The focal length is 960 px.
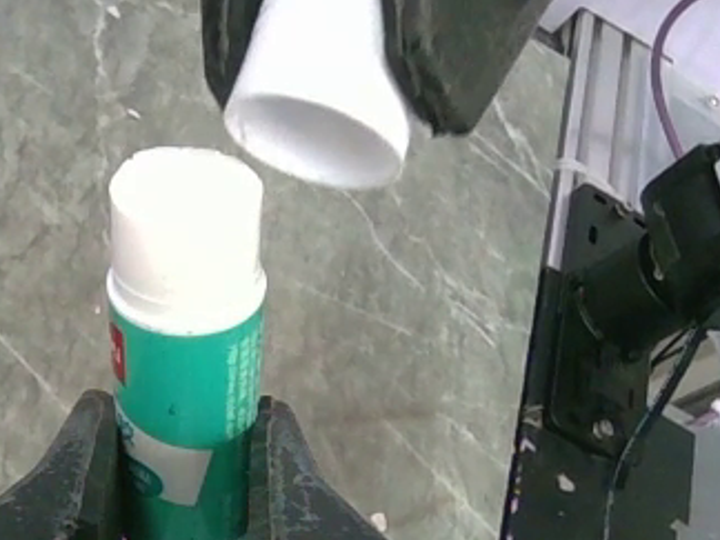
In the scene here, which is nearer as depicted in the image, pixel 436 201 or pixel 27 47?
pixel 27 47

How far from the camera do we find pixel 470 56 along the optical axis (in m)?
0.098

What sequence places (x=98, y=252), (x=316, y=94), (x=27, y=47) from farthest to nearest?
(x=27, y=47), (x=98, y=252), (x=316, y=94)

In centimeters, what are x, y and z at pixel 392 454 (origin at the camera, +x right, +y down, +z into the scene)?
(1.6, 10.1, 52.6)

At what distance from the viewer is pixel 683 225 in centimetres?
55.1

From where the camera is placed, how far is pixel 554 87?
2.478ft

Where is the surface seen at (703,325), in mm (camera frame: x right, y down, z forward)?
(192, 32, 570)

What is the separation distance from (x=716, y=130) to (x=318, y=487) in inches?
31.63

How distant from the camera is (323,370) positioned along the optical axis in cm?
52.9

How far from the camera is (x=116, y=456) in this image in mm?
118

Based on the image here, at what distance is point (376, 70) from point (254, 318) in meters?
0.035

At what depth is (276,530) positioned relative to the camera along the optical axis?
0.090 metres

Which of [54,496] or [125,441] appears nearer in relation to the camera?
[54,496]

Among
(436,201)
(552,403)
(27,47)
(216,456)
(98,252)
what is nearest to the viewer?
(216,456)

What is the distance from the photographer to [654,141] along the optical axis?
785mm

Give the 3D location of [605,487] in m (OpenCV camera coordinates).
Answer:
(0.144, 0.130, 0.587)

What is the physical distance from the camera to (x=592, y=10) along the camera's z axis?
32.52 inches

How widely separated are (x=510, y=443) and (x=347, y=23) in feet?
1.642

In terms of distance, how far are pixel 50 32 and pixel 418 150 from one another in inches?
9.79

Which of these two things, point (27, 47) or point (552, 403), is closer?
point (27, 47)

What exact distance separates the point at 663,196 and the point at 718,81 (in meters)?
0.342

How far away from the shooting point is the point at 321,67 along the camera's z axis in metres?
0.094

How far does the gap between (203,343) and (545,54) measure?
2.297 ft
